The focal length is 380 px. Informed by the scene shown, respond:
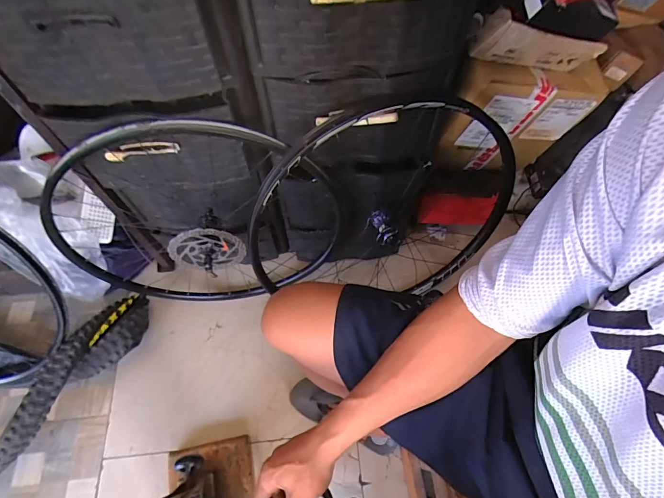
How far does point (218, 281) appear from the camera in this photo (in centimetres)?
107.2

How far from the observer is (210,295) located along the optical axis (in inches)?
41.90

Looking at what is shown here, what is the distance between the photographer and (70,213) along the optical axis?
87.9cm

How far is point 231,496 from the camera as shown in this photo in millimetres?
813

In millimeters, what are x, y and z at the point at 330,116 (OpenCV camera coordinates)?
(-3, -224, 637)

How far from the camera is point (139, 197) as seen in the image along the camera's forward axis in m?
0.84

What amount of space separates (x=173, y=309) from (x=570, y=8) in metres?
1.09

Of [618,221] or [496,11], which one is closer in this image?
[618,221]

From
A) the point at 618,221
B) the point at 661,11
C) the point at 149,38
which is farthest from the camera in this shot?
the point at 661,11

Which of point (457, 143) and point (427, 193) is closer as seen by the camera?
point (457, 143)

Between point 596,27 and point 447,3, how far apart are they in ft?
1.04

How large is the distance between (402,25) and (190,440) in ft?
3.13

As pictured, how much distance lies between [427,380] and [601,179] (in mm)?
257

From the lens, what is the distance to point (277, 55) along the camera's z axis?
559 mm

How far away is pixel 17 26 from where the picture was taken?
0.46 m

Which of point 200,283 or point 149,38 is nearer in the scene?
point 149,38

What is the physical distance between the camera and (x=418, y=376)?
0.41 m

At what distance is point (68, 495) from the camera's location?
0.86 metres

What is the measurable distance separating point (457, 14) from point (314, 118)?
264mm

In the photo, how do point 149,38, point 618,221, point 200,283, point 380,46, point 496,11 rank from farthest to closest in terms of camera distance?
point 200,283
point 496,11
point 380,46
point 149,38
point 618,221

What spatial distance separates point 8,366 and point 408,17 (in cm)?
118.6

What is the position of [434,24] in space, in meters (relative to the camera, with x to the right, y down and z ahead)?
(0.146, -0.321, 0.541)

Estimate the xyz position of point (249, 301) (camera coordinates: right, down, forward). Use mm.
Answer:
(-229, 145, 1056)
